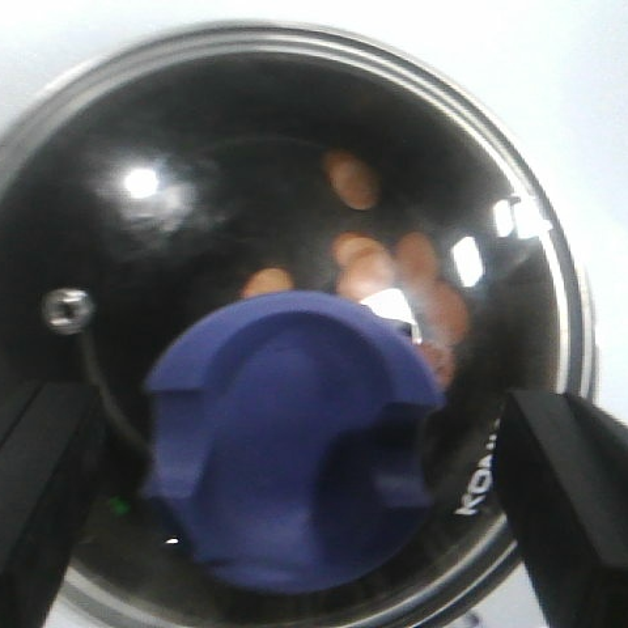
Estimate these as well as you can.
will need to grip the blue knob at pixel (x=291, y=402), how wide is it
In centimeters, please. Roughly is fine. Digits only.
5
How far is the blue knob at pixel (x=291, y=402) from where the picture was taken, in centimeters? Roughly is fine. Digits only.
12
